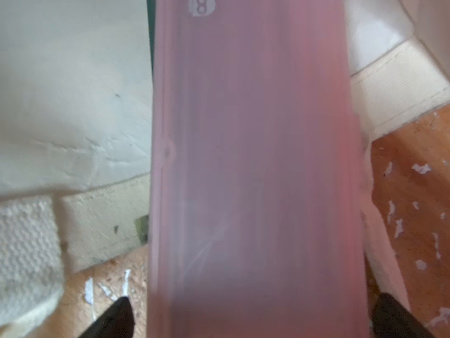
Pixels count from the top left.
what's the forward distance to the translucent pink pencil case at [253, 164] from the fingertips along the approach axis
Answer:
About 2.0 centimetres along the axis.
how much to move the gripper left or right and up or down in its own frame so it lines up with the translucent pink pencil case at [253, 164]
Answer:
Move 0.2 centimetres to the left and 4.1 centimetres up.
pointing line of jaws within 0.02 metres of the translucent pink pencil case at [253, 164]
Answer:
No.
